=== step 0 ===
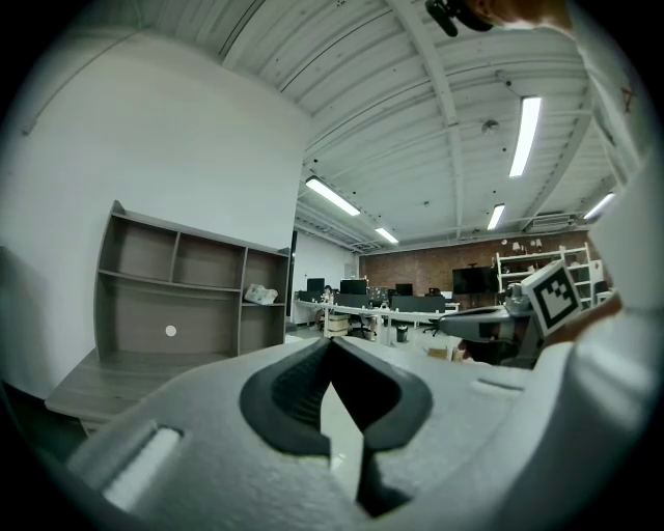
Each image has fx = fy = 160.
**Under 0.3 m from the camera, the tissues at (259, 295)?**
no

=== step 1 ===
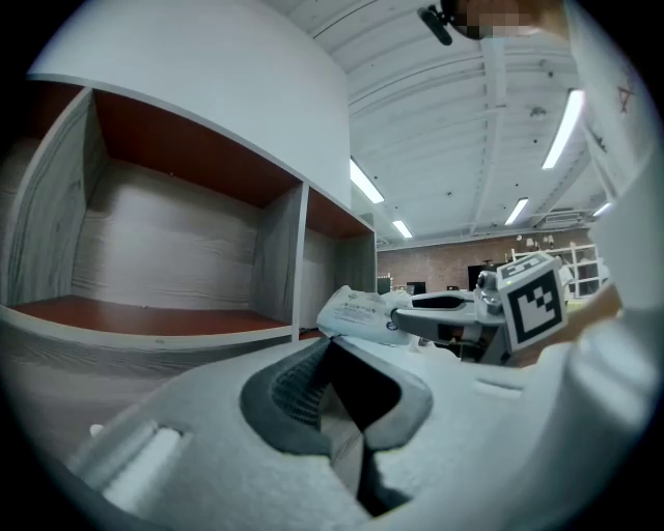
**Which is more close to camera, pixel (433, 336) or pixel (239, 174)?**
Of pixel (433, 336) and pixel (239, 174), the lower depth value goes to pixel (433, 336).

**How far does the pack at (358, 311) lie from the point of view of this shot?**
From where the picture was taken, the pack at (358, 311) is about 0.2 m away.

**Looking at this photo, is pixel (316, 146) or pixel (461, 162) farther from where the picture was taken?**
Out of pixel (316, 146) and pixel (461, 162), the one further from the camera is pixel (461, 162).

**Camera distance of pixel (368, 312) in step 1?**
Looking through the camera, pixel (368, 312) in step 1 is about 0.2 m away.

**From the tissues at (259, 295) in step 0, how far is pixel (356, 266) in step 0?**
From the tissues at (259, 295) in step 0 to pixel (356, 266) in step 0 it is 4.9 m.

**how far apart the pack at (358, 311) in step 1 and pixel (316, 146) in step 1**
The vector from the pack at (358, 311) in step 1 to pixel (316, 146) in step 1 has a length of 0.5 m.

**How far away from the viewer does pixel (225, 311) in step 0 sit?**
The estimated depth of pixel (225, 311) in step 0 from the camera is 0.7 m.

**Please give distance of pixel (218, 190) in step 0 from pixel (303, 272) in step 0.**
The distance of pixel (218, 190) in step 0 from pixel (303, 272) in step 0 is about 3.8 m.

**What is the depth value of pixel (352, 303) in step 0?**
From where the picture was taken, pixel (352, 303) in step 0 is about 2.8 m away.

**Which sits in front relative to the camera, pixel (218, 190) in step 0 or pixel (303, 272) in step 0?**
Weighing pixel (218, 190) in step 0 against pixel (303, 272) in step 0 for camera distance, the nearer is pixel (218, 190) in step 0.

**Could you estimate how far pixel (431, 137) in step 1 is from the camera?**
Pixel (431, 137) in step 1 appears at a camera distance of 1.4 m.

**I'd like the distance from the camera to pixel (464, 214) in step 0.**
From the lens, pixel (464, 214) in step 0 is about 2.9 m away.

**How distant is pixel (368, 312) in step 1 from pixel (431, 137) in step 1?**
The 3D distance between pixel (431, 137) in step 1 and pixel (368, 312) in step 1 comes to 2.3 m.

